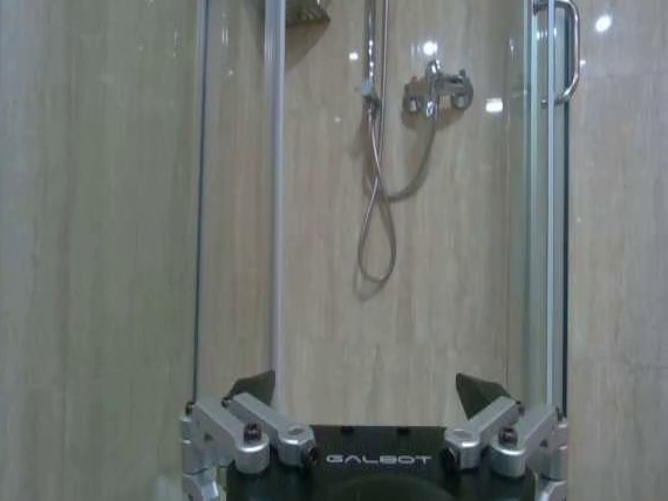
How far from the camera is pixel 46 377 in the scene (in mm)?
542

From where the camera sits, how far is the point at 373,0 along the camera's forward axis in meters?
1.198

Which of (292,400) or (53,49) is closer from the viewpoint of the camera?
(53,49)

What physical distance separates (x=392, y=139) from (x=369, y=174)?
10.3cm

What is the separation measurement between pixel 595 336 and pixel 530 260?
1.298 ft

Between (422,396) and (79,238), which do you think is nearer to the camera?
(79,238)

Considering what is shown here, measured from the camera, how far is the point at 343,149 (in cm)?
119.2

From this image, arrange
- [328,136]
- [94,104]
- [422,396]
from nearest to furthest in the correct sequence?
[94,104] < [422,396] < [328,136]

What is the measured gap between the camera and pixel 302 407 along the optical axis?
1.168 m

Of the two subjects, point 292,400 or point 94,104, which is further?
point 292,400

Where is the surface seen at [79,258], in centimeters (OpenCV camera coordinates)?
(-35.9, 0.8, 54.6)

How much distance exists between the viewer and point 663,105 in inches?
36.78

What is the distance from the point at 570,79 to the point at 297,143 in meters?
0.791

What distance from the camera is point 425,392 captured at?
106.2 cm

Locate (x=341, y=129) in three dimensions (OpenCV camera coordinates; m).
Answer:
(0.025, -0.286, 1.201)

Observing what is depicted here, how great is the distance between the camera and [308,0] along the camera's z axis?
1186mm

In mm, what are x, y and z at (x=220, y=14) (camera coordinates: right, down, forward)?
(-283, -444, 967)

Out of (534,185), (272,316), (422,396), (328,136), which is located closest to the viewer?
(272,316)

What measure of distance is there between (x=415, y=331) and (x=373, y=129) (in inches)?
18.67

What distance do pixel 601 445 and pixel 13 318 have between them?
1.209 metres

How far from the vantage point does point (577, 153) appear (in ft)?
3.094

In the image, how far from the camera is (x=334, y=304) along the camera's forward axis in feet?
3.811

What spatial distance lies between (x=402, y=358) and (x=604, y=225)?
590mm
